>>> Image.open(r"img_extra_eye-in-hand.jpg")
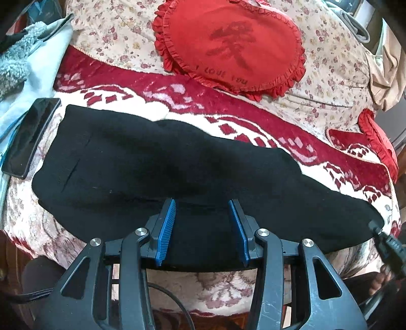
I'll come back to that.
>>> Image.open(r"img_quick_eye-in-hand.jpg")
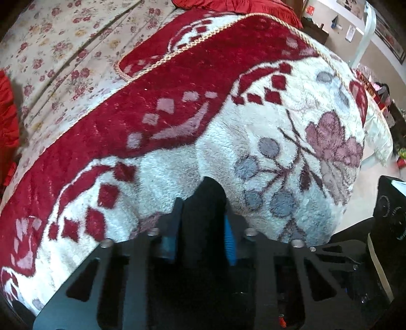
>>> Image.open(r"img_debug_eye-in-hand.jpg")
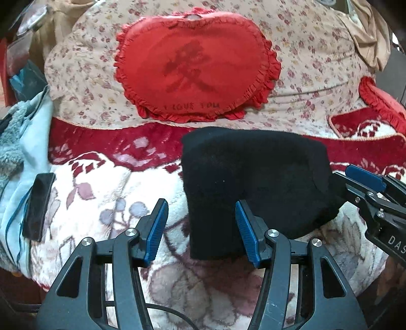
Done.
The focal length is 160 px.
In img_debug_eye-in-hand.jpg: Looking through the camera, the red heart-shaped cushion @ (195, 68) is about twelve inches away.
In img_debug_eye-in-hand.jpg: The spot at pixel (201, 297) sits five inches from the camera.
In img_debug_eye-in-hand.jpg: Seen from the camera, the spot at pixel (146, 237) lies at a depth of three inches.
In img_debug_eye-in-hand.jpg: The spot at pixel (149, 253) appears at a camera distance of three inches.
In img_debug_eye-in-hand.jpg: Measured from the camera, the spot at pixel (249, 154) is seven inches away.
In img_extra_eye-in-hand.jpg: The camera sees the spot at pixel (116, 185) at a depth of five inches.
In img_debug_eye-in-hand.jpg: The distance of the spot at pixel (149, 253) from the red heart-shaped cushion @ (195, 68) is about fourteen inches.
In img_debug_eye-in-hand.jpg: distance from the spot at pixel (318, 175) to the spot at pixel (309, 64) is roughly nineteen inches
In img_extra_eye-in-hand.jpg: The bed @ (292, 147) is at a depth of ten inches.
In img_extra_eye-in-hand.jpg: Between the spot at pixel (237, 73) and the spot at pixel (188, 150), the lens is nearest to the spot at pixel (188, 150).
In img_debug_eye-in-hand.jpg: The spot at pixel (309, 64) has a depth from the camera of fourteen inches.
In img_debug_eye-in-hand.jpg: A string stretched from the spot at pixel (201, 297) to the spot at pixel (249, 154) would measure seven inches.
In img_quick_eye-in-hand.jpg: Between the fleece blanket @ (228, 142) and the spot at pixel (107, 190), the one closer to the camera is the spot at pixel (107, 190).
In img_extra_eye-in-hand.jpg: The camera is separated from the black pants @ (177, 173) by six inches.
